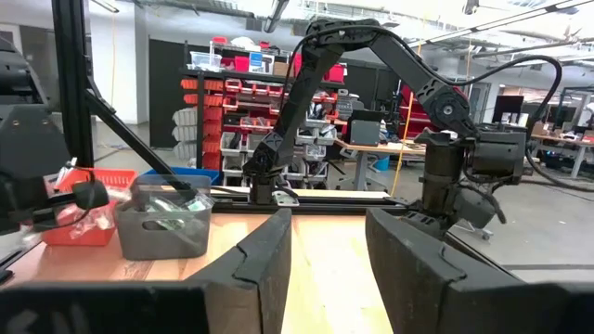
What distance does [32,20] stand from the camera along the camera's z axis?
4.32m

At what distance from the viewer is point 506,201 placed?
3.66m

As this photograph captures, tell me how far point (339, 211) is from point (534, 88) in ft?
19.09

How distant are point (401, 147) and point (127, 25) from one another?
4.44 m

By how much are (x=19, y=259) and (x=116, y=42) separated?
16.638 ft

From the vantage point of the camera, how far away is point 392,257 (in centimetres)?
8.0

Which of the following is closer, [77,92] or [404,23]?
[77,92]

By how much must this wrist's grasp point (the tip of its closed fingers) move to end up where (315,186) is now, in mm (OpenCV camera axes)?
(120, 122, 2259)

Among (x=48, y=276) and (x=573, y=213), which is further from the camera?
(x=573, y=213)

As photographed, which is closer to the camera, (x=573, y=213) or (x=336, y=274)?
(x=336, y=274)

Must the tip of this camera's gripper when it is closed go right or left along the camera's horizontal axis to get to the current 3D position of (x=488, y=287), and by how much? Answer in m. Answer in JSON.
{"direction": "right", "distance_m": 0.022}

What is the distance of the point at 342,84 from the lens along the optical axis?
7.111 ft

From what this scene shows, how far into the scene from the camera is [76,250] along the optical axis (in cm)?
45.0

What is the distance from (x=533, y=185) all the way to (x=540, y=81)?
1775 millimetres

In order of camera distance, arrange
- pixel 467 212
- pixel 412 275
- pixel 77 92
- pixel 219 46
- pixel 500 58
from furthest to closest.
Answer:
pixel 500 58 → pixel 219 46 → pixel 77 92 → pixel 467 212 → pixel 412 275

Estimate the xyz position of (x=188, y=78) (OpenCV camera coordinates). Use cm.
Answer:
(-93.2, -76.3, 254.3)

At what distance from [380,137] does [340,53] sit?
1863 millimetres

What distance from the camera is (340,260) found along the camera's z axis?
0.49 meters

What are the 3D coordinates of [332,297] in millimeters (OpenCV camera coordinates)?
(46, 174, 402)

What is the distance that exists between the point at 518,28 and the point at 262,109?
15.092 feet

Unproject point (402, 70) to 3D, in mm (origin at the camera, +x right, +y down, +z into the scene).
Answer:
(165, -155, 474)

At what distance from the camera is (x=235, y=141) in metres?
2.27

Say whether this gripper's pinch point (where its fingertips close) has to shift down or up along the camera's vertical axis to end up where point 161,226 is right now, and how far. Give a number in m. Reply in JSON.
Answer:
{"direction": "down", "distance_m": 0.067}

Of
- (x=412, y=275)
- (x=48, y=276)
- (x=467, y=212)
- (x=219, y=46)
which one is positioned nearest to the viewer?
(x=412, y=275)

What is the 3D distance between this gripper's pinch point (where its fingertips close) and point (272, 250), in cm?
4.0

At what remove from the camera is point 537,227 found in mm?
2904

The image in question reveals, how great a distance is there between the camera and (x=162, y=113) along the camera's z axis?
3.69 m
